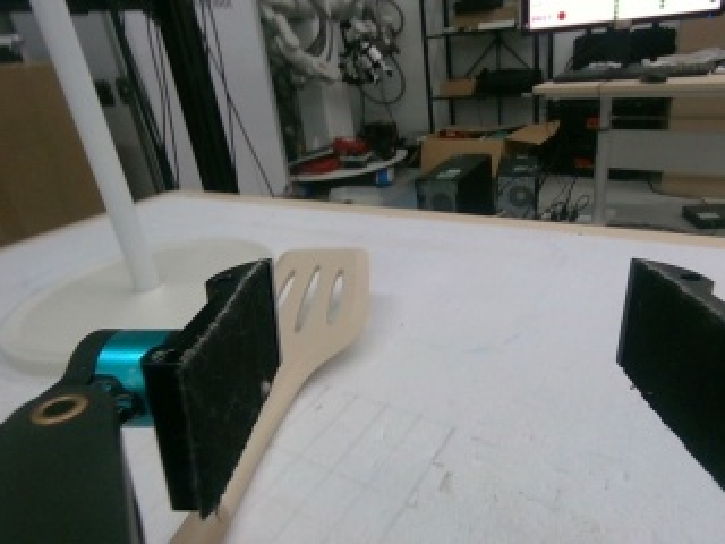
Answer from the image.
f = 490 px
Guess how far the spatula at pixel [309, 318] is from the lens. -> roughly 30.3 centimeters
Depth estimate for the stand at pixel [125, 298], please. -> roughly 40.4 centimeters
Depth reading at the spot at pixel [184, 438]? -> roughly 6.8 centimeters
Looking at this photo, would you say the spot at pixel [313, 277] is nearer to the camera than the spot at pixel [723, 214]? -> yes
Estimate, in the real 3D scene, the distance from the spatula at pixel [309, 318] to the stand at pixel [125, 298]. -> roughly 18.5 centimeters
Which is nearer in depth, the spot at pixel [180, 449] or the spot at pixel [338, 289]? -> the spot at pixel [180, 449]
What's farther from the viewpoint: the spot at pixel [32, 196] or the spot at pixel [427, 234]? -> the spot at pixel [32, 196]
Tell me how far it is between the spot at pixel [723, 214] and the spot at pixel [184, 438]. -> roughly 232.5 centimeters
